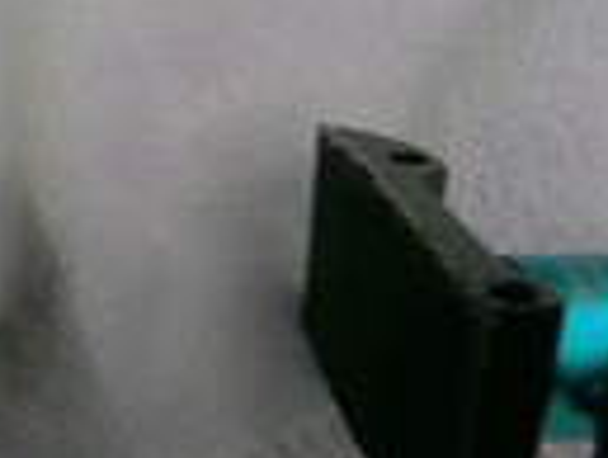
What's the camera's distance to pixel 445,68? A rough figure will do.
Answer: 13 cm
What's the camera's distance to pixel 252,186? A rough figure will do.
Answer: 12 cm
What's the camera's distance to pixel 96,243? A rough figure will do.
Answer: 12 cm
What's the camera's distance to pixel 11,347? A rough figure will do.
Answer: 12 cm
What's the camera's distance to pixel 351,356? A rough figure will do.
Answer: 10 cm
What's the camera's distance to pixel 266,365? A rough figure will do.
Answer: 11 cm
